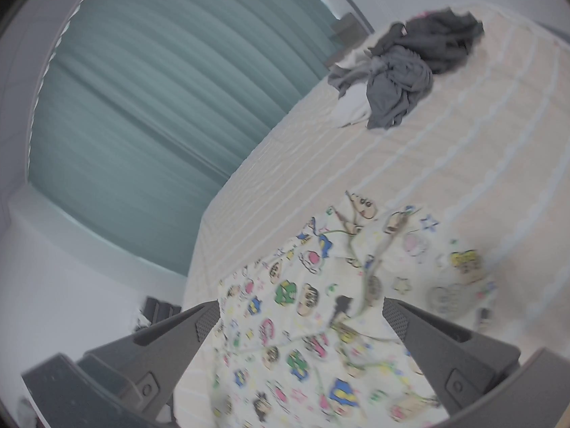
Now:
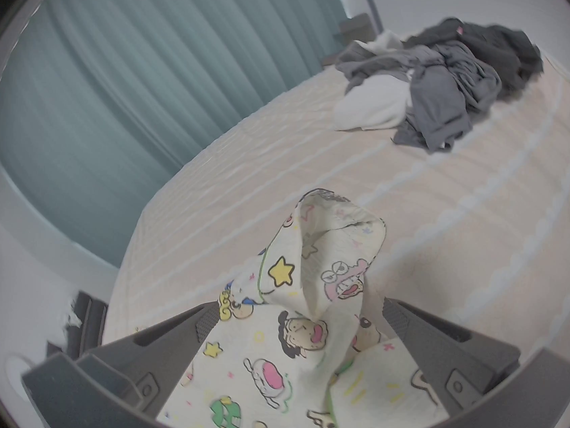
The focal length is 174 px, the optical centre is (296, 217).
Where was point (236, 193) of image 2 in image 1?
[280, 181]
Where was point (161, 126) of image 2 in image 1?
[204, 147]
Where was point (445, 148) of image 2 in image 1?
[394, 124]
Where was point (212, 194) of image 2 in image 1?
[263, 186]
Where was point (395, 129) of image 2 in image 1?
[368, 119]
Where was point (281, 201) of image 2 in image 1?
[309, 177]
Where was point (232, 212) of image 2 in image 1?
[281, 191]
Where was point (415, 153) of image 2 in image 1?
[378, 132]
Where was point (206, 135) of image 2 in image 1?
[242, 147]
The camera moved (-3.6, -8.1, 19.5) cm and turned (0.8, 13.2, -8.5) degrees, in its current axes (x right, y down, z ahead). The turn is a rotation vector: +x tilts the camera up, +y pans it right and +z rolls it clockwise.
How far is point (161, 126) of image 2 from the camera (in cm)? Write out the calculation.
Same point in image 1: (204, 147)
Lens distortion: too large to triangulate
Estimated depth: about 94.1 cm
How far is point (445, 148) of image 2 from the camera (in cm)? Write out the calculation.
Same point in image 1: (394, 124)
Lens distortion: too large to triangulate
Estimated depth: about 18.7 cm
